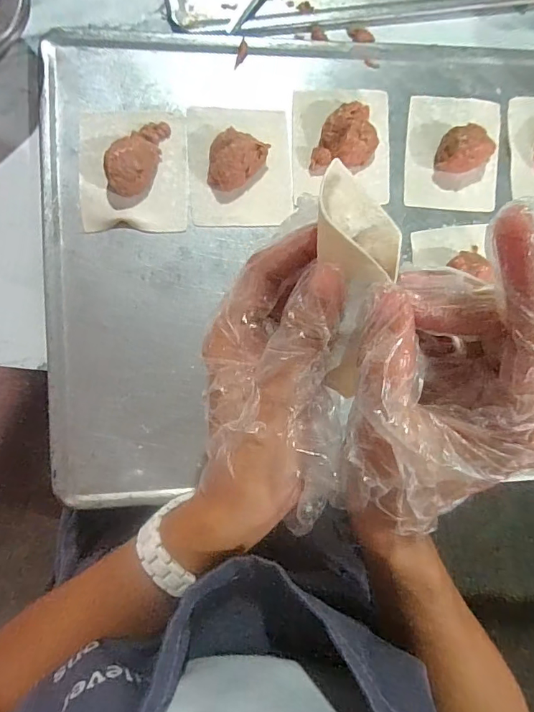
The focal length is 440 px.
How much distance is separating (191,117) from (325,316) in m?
0.227

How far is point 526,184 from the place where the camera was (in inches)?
13.40

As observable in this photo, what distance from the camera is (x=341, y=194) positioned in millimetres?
169

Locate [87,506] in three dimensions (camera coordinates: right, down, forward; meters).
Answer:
(-0.125, 0.104, 0.302)

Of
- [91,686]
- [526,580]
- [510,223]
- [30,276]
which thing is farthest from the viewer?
[526,580]

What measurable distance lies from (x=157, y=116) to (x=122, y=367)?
0.181m

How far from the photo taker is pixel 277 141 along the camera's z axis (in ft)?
1.049

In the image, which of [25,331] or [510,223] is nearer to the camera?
[510,223]

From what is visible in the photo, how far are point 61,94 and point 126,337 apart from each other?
0.572 ft

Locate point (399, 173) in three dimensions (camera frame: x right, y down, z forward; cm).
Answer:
(10.1, -14.0, 33.3)

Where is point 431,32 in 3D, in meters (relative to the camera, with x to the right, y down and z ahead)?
(0.125, -0.245, 0.330)

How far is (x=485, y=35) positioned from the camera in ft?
1.098

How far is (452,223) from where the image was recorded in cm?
33.7

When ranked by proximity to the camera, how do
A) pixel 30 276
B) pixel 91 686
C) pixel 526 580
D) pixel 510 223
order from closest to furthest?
1. pixel 510 223
2. pixel 91 686
3. pixel 30 276
4. pixel 526 580

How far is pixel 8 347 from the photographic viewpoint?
11.87 inches

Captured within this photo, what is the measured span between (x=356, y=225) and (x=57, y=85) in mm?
258

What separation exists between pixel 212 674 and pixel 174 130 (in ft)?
1.103

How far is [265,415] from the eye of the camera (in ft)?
0.585

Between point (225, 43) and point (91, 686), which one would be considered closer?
point (91, 686)

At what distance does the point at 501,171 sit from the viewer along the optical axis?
0.341 metres

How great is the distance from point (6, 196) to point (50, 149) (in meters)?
0.044

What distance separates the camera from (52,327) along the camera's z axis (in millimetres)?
302

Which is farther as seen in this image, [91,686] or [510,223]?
[91,686]
